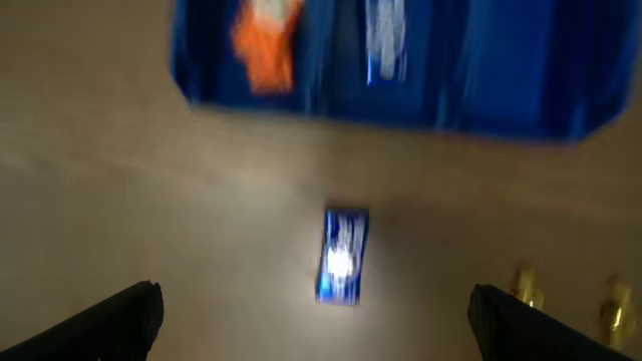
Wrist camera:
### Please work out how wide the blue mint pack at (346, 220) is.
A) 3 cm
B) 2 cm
A)

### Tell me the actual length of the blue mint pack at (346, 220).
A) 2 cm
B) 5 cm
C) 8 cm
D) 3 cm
C)

